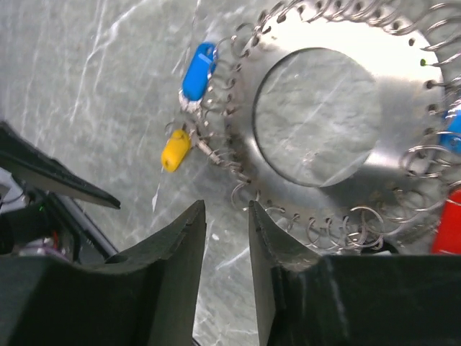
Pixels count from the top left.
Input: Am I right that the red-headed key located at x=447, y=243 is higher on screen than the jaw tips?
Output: No.
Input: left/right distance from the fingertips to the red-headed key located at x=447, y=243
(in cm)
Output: Right 11.5 cm.
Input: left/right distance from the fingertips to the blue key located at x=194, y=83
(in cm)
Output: Left 2.9 cm.
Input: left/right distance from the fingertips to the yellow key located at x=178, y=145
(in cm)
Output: Left 4.7 cm.
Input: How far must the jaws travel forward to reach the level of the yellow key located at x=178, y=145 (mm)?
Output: About 100 mm.
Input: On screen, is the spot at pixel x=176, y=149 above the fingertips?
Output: Yes.
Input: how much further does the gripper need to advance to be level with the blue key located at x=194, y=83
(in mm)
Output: About 121 mm.
